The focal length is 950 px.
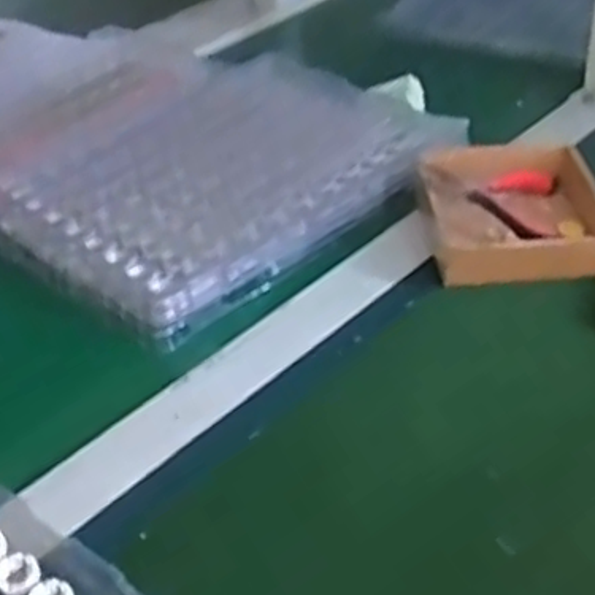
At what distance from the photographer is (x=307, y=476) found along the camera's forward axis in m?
0.571

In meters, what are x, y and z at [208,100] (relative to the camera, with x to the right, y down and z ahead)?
(-0.085, -0.187, 0.917)

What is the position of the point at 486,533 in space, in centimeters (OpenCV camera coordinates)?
(10.5, 13.2, 52.6)

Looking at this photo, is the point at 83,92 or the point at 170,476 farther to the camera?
the point at 83,92

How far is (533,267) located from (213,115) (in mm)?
348

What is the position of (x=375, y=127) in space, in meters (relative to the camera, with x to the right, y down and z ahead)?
(0.072, -0.157, 0.895)

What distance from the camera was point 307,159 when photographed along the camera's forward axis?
2.786 feet

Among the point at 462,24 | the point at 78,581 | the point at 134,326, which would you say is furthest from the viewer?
the point at 462,24

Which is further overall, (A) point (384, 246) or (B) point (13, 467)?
(B) point (13, 467)

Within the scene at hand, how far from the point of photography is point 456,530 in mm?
536

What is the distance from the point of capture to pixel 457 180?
787 millimetres

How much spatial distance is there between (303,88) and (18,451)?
0.437m

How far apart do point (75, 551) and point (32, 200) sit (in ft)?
1.236

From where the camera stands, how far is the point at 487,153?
2.669 ft

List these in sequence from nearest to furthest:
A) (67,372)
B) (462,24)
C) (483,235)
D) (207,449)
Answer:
(207,449), (483,235), (67,372), (462,24)

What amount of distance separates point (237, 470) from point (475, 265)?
247 millimetres

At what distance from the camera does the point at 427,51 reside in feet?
3.646

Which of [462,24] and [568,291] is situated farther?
[462,24]

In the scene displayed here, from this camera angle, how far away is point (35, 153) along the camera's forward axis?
85.9 cm

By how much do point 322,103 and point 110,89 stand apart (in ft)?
0.665

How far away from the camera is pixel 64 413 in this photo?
33.19 inches

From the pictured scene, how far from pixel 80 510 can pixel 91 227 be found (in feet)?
0.953

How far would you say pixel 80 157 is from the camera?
2.791 feet
